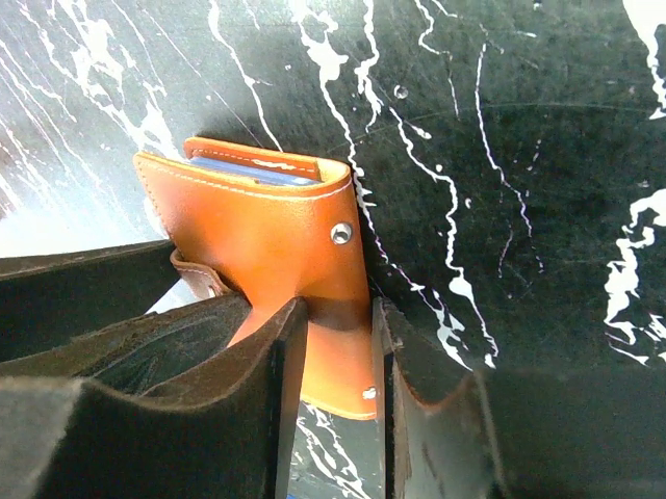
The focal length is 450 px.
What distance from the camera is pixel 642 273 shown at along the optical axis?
0.09m

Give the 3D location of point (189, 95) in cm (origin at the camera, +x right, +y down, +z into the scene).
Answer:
(-4.5, -4.9, 14.6)

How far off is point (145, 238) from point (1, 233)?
0.27 metres

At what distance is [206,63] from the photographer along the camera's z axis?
13.3cm

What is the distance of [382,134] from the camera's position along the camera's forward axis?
0.11 m

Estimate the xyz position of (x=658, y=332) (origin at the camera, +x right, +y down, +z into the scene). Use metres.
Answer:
(0.073, 0.019, 0.096)

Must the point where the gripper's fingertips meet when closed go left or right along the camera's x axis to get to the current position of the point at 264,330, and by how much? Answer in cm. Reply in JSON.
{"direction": "left", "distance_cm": 1.9}

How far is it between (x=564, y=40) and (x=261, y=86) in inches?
3.08

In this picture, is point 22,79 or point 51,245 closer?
point 22,79

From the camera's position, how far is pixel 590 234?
93 mm

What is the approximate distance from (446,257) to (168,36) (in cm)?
10.4

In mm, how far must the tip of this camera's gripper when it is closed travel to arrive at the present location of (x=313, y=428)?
134

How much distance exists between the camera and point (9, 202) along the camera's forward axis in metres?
0.34

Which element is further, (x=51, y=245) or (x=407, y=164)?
(x=51, y=245)

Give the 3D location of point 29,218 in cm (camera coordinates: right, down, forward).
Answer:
(-21.8, -2.2, 33.8)

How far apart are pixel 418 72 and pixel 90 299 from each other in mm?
133

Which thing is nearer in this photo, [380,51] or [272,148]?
[380,51]

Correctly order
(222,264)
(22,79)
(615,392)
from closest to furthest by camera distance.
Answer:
(615,392) < (222,264) < (22,79)

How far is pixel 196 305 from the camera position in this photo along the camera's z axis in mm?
147

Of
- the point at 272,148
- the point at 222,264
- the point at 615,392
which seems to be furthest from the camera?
the point at 222,264

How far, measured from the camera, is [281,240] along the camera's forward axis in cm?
13.4

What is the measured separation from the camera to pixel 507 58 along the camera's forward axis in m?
0.08

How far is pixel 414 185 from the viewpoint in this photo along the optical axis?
4.47 inches

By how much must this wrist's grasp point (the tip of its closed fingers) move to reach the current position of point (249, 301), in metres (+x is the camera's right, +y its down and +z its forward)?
(-0.032, 0.000, 0.015)

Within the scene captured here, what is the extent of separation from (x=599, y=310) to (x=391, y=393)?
0.173 feet

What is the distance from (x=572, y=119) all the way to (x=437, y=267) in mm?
55

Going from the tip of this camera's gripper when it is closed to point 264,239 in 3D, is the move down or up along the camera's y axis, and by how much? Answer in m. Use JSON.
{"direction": "up", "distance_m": 0.022}
